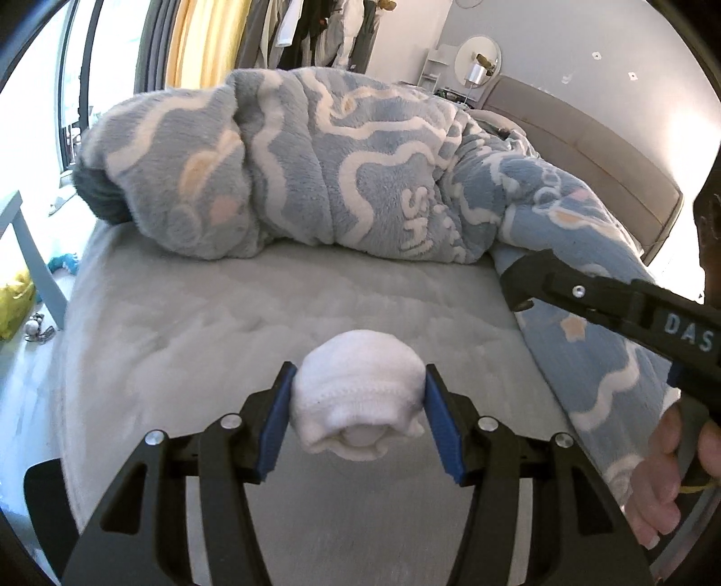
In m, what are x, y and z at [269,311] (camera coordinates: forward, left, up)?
(0.219, 0.073, -0.011)

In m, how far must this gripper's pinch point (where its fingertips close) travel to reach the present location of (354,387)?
0.034

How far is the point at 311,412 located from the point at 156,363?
132 millimetres

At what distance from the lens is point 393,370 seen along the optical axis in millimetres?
104

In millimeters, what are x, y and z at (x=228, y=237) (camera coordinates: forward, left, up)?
(222, 115, 54)

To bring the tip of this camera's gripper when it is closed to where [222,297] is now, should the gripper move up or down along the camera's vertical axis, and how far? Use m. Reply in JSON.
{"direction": "up", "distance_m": 0.036}

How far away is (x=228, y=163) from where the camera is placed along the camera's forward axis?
0.593 feet

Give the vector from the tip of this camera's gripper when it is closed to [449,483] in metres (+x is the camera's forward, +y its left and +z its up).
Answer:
(0.013, -0.060, -0.085)

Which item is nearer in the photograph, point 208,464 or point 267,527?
point 208,464

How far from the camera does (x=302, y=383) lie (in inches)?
4.10

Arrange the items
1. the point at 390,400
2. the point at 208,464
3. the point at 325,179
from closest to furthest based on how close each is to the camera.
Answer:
the point at 208,464
the point at 390,400
the point at 325,179

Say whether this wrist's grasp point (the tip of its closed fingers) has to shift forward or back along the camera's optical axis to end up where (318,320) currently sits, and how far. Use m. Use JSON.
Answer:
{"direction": "forward", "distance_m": 0.097}

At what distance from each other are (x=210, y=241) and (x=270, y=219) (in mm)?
62

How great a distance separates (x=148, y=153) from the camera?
0.428ft

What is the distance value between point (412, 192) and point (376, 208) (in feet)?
0.164

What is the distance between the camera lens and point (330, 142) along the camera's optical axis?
0.245m

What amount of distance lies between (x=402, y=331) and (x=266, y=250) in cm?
15.7

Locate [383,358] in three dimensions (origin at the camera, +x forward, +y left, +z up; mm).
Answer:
(107, -10, -23)

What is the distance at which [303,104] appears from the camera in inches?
8.97

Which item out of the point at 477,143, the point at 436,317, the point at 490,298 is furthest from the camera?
the point at 477,143

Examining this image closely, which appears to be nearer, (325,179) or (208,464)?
(208,464)

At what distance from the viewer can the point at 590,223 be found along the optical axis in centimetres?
19.8

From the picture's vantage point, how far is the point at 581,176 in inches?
43.30

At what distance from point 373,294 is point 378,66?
2331 mm

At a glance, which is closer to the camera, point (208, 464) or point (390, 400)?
point (208, 464)

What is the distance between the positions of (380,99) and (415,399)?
1.133ft

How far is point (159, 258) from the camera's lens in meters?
0.216
